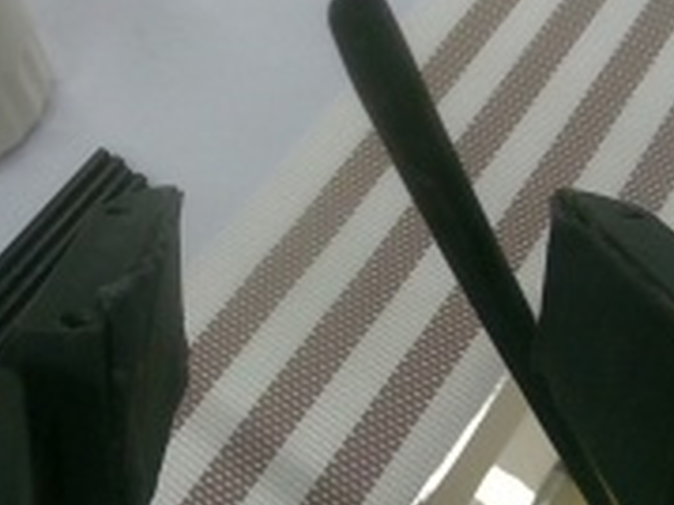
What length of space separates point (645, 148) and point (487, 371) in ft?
0.271

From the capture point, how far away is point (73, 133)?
0.239 m

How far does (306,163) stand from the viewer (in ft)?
0.769

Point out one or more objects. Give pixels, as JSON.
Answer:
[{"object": "thin dark handle", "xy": [416, 141]}]

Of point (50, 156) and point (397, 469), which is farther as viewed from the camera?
point (50, 156)

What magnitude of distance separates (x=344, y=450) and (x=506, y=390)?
0.041m

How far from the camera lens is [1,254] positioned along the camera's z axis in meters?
0.218

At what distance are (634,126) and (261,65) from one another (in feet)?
0.367

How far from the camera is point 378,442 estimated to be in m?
0.199

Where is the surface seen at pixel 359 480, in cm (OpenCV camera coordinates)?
(0.5, 5.3, 19.5)

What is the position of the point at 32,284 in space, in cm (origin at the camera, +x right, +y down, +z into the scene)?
(-8.1, 0.8, 21.4)

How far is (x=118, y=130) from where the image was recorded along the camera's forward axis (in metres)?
0.240

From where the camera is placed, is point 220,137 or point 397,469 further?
point 220,137

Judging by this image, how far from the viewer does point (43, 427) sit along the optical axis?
0.239ft

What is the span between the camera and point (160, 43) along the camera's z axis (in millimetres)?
255

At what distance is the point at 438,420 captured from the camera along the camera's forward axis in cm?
20.1

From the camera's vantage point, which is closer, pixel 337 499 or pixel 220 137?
pixel 337 499
